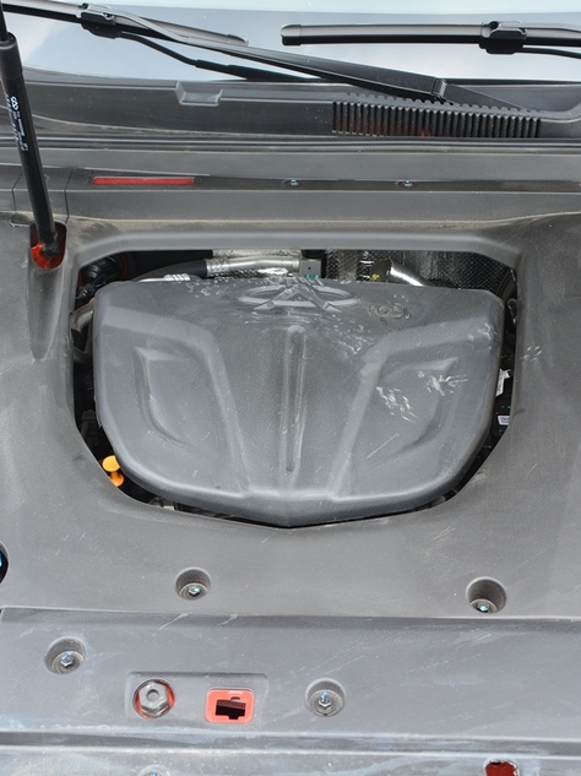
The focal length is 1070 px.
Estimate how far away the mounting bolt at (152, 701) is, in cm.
86.3
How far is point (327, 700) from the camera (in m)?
0.87
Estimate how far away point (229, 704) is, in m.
0.86
